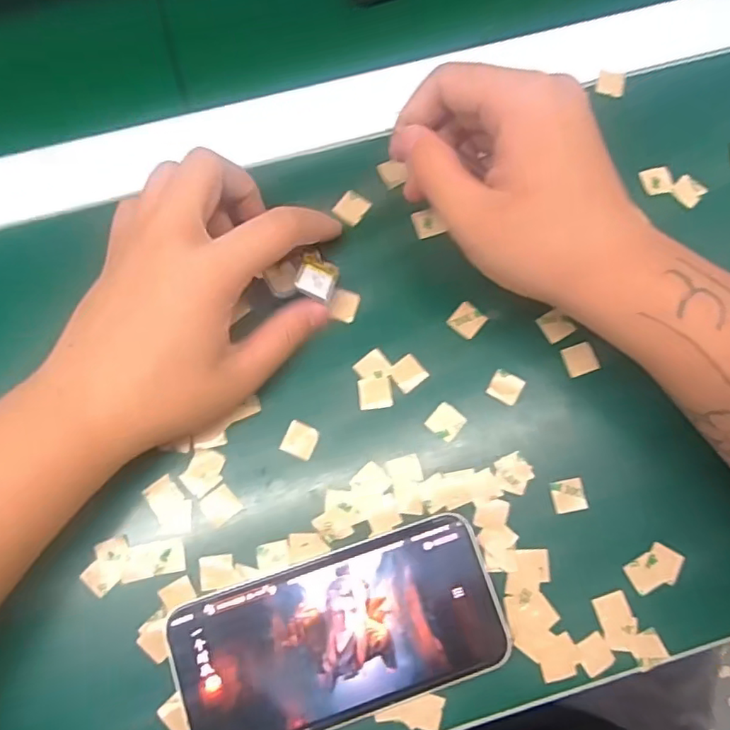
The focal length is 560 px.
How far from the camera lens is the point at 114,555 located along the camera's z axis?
256 mm

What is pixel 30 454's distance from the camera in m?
0.217

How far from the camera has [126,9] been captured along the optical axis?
1.001 meters

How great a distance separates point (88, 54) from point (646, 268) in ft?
3.560

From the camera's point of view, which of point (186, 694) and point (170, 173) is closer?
point (186, 694)

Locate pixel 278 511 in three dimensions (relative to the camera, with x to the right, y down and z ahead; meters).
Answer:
(-0.042, 0.070, 0.265)

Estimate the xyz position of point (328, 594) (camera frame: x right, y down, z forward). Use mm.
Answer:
(-17, 104, 248)

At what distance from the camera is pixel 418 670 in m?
0.241

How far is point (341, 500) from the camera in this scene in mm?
267

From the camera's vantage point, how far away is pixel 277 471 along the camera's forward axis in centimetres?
27.1

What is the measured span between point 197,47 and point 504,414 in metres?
1.080

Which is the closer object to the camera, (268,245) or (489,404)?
(268,245)

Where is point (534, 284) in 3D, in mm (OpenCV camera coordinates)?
(73, -34, 245)

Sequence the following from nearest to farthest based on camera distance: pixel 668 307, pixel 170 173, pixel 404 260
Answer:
pixel 668 307 → pixel 170 173 → pixel 404 260

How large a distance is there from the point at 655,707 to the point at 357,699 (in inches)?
10.36

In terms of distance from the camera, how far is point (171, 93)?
110.0 cm

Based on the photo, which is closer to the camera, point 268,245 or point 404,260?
point 268,245

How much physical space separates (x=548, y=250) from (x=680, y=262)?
0.056 metres

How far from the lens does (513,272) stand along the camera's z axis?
0.245 m

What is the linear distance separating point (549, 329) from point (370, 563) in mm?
148

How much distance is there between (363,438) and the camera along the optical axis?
275 mm

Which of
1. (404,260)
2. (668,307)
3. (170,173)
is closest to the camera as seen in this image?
(668,307)

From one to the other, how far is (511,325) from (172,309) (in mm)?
166
